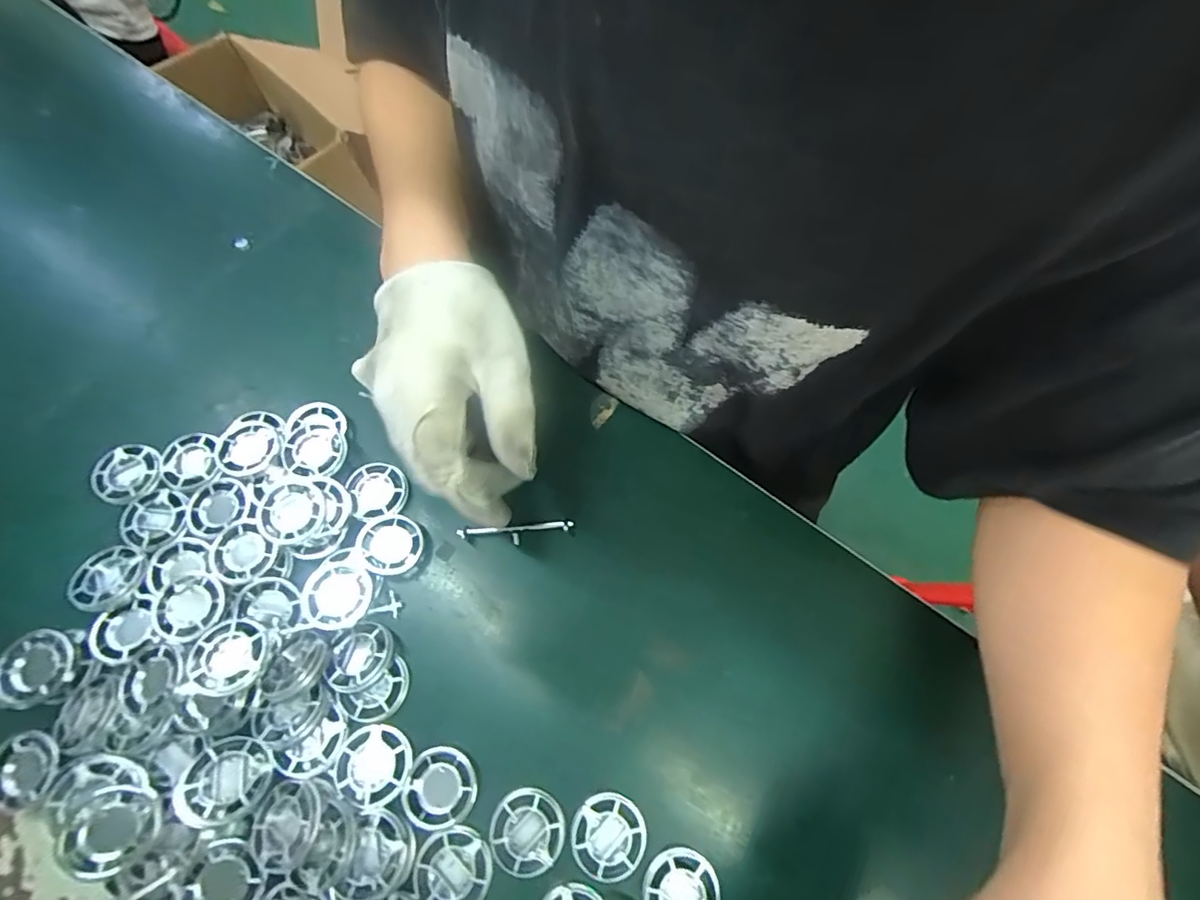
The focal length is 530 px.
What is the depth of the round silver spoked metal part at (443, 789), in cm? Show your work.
Edges: (437, 746), (436, 831)
True size ~ 4.6 cm
Size in the image = sqrt((437 - 436)**2 + (831 - 746)**2) = 85 px
Depth = focal length * true size / size in the image = 530 * 4.6 / 85 = 28.7 cm
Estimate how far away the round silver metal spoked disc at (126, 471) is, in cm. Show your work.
Edges: (90, 475), (161, 475)
True size ~ 4.6 cm
Size in the image = 161 - 90 = 71 px
Depth = focal length * true size / size in the image = 530 * 4.6 / 71 = 34.3 cm
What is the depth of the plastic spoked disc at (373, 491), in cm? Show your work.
Edges: (345, 486), (409, 486)
True size ~ 4.2 cm
Size in the image = 409 - 345 = 64 px
Depth = focal length * true size / size in the image = 530 * 4.2 / 64 = 34.8 cm
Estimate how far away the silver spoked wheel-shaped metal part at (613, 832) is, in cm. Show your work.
Edges: (608, 791), (608, 884)
True size ~ 5.0 cm
Size in the image = 884 - 791 = 93 px
Depth = focal length * true size / size in the image = 530 * 5.0 / 93 = 28.5 cm
